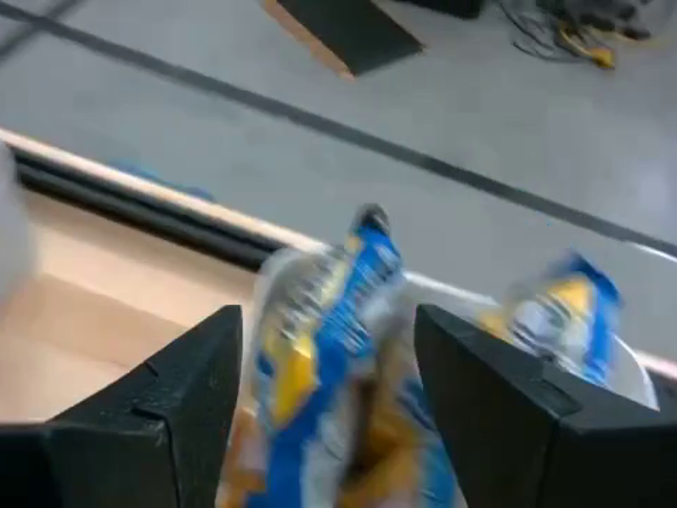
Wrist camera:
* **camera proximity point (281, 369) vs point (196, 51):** point (281, 369)
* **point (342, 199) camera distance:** 148.3 cm
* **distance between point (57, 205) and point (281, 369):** 24.4 cm
